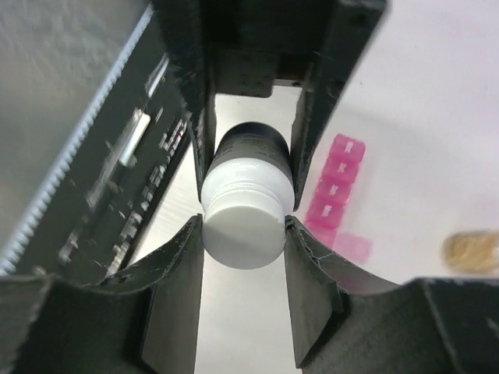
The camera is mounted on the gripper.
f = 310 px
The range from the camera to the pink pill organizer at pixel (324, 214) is 35.2 cm.
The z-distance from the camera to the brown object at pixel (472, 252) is 32.4 cm.
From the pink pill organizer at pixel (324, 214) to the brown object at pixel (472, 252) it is 16.0 cm.
